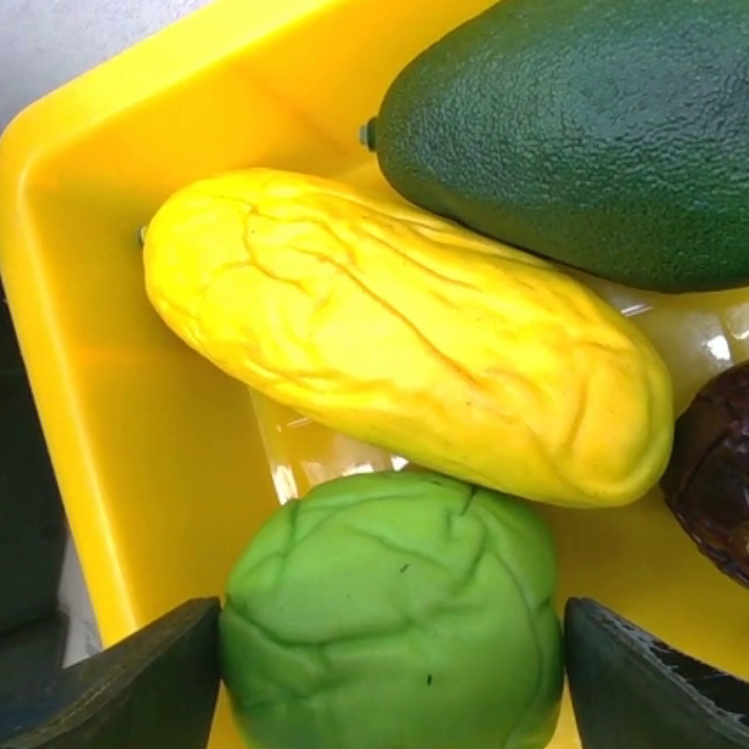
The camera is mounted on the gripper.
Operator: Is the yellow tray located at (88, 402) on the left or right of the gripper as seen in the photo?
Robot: Left for the yellow tray located at (88, 402).
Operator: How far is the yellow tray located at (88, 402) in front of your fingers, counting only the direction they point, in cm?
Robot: Approximately 3.2 centimeters.
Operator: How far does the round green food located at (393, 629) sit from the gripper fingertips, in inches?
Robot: About 0.9 inches from the round green food located at (393, 629).
